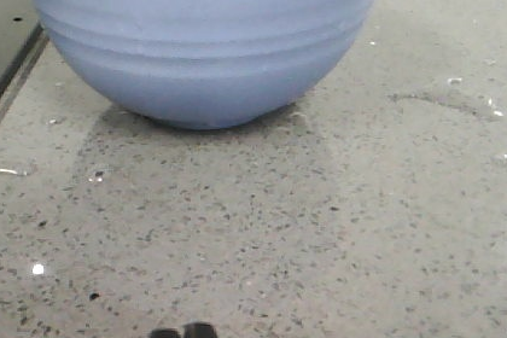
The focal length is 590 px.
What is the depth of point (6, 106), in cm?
27.9
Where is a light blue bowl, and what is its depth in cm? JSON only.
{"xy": [198, 24], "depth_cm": 19.0}
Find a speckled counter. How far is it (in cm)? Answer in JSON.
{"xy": [339, 235], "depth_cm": 19.9}
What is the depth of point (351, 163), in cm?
23.4
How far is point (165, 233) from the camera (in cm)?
20.1
